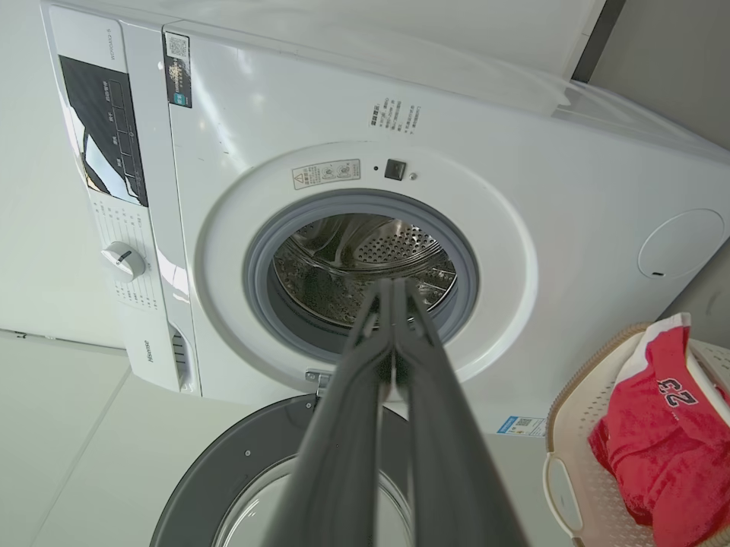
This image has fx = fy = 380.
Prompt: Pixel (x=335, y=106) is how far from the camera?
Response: 0.372 meters

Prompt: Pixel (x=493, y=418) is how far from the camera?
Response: 0.721 meters

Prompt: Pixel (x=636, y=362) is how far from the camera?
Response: 0.458 meters

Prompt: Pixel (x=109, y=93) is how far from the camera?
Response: 0.386 meters

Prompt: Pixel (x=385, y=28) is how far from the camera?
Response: 0.820 meters

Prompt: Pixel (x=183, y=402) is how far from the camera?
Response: 1.339 meters

